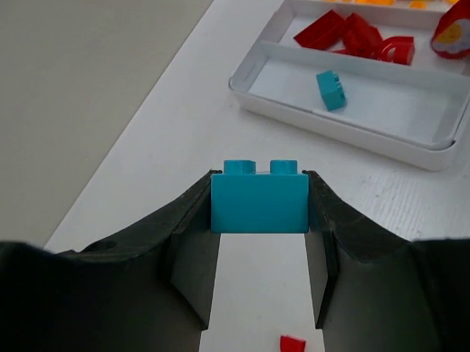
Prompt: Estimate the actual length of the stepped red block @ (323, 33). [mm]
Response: 58

